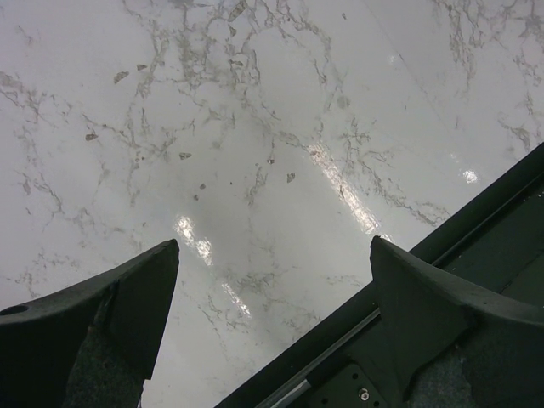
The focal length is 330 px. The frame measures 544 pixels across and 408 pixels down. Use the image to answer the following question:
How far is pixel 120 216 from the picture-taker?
0.311m

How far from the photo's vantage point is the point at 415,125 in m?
0.349

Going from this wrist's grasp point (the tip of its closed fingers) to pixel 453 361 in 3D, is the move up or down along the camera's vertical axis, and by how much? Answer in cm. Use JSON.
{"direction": "down", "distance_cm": 1.9}

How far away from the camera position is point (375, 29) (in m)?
0.337

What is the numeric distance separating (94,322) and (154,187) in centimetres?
24.7

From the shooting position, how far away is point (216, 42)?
1.035ft

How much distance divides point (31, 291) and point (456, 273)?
42.6 centimetres

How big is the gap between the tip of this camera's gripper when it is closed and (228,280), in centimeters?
19.4

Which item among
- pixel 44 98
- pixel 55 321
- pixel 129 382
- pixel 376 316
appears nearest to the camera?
pixel 55 321

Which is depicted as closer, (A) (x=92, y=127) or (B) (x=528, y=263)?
(A) (x=92, y=127)

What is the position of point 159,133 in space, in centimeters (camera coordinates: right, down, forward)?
(-11.0, -6.8, 31.3)

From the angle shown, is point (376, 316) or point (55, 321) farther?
point (376, 316)

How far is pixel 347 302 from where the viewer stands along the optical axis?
349 millimetres

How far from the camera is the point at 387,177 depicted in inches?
13.67

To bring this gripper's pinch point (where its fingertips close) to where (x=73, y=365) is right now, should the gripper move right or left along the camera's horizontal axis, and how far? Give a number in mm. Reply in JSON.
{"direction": "left", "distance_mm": 44}

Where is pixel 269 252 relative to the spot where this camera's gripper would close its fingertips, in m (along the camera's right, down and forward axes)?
(-0.005, 0.029, 0.185)

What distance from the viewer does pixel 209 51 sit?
12.40 inches

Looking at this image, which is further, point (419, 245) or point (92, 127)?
point (419, 245)

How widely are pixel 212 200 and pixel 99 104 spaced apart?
0.135 metres

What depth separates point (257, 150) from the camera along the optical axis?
1.071 feet

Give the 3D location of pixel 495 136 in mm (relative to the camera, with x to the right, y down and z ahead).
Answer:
(240, -76, 363)

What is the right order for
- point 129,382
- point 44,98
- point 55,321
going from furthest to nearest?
point 44,98, point 129,382, point 55,321

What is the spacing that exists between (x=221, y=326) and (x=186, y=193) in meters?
0.136

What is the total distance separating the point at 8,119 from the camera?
0.293m

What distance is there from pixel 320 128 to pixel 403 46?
0.408ft

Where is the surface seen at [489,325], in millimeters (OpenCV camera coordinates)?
(42, 24, 66)

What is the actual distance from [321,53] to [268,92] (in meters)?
0.067
